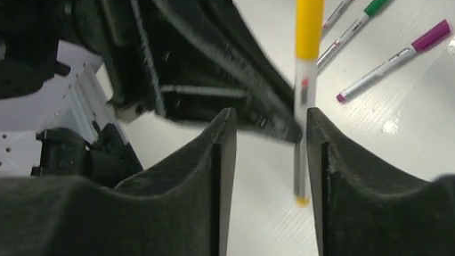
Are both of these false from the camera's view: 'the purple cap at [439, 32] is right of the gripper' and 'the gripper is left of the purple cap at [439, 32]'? No.
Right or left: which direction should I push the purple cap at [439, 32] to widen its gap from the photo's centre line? Right.
